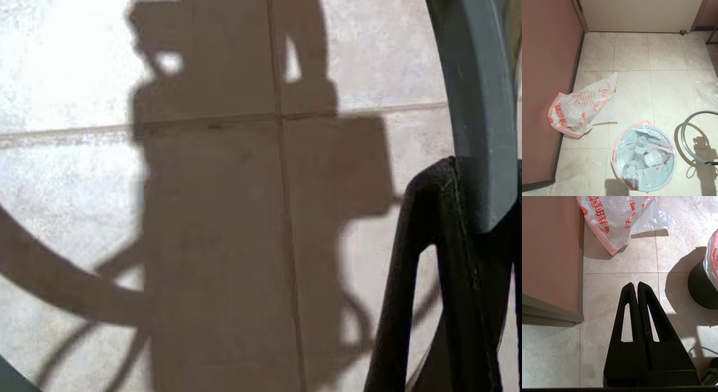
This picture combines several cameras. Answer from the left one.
Question: Guess how far the point at (338, 159) is from the lens. (Unit: meters) Number only.
Answer: 0.395

Question: The point at (173, 187) is how far from the camera in meters? Number only.
Answer: 0.389

Question: Say the depth of the point at (160, 73). (Unit: meters) Number only.
Answer: 0.374

Question: What distance is the point at (294, 311) from the camera at in meters? Number only.
Answer: 0.414

